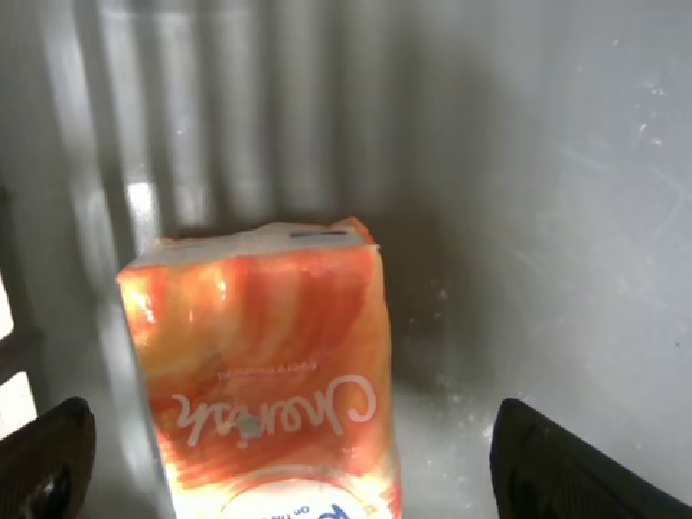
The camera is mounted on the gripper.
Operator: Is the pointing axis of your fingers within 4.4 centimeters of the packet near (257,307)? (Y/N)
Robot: Y
